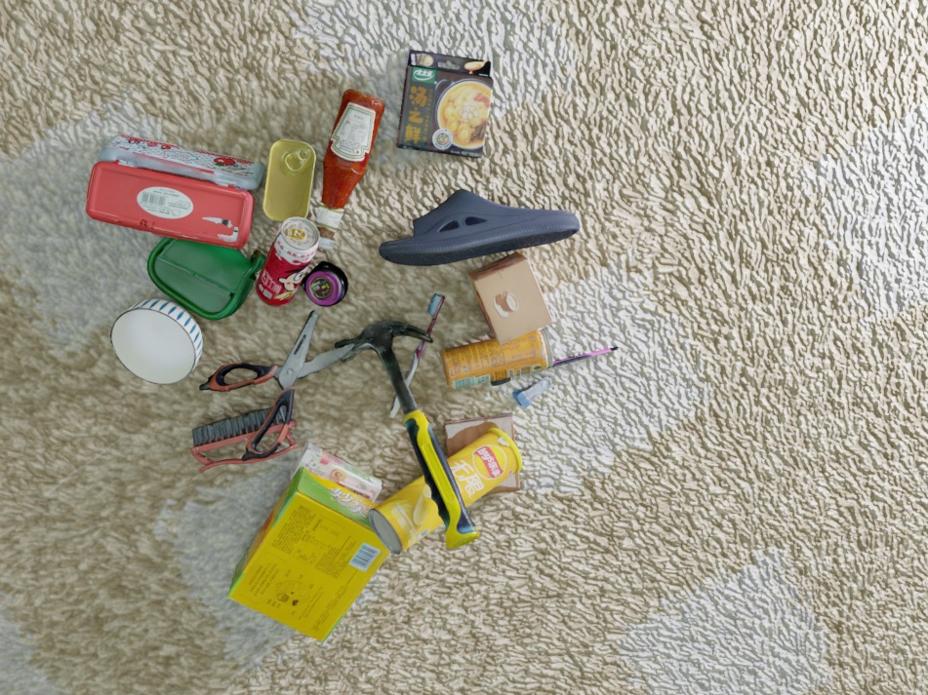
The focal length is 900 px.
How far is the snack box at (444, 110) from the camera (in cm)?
116.3
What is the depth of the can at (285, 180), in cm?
115.1
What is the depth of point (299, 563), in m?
1.202
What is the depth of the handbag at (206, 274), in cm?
118.0
